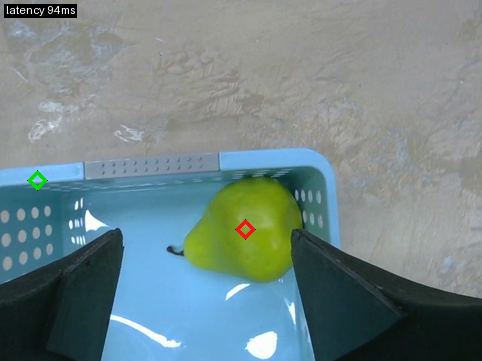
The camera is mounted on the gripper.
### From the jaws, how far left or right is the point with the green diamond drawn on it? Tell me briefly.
3.9 inches left, approximately.

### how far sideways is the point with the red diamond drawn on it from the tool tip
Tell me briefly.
From here, 0.9 inches right.

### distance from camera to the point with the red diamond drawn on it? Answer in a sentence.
I'd estimate 8.0 inches.

